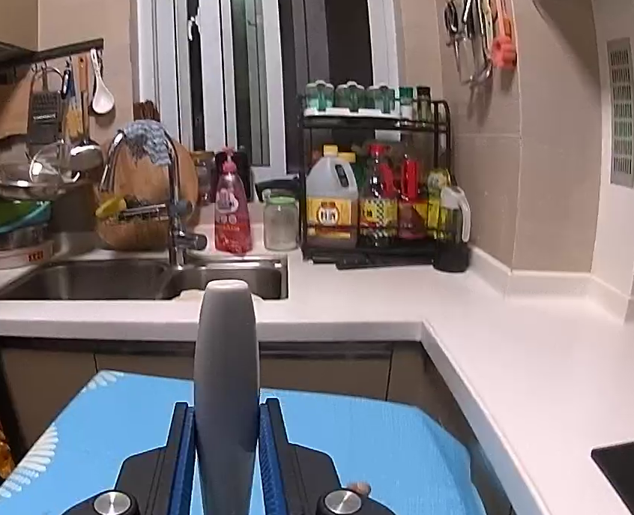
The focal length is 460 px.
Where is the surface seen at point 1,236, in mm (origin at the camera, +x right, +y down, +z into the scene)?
(-826, -76, 1012)

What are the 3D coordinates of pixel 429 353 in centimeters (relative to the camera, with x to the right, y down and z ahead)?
(18.4, 14.9, 71.9)

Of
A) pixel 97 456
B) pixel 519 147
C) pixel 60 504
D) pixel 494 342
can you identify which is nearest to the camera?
pixel 60 504

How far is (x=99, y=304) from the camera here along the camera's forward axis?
811 mm

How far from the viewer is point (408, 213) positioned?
3.837 ft

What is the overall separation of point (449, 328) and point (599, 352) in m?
0.271

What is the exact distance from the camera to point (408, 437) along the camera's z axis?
20.19 inches

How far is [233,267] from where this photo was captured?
3.788ft

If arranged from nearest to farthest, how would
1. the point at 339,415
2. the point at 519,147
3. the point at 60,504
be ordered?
the point at 60,504 → the point at 339,415 → the point at 519,147

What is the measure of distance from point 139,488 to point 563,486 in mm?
431

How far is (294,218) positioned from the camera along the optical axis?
1.251 meters

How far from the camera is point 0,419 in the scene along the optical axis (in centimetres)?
74.1

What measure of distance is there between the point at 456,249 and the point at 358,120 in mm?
399

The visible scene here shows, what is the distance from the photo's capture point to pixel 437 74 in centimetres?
123.9

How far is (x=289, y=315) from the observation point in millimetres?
781

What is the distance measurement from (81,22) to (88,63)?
0.144 m

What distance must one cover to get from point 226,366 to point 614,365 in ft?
2.328

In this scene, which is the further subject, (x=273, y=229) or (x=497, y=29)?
(x=273, y=229)

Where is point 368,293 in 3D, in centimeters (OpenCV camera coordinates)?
(10.3, 7.0, 91.1)

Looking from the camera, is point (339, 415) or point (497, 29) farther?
point (497, 29)

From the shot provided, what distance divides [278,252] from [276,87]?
1.642ft

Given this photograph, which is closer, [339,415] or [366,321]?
[339,415]

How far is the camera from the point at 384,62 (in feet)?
4.248
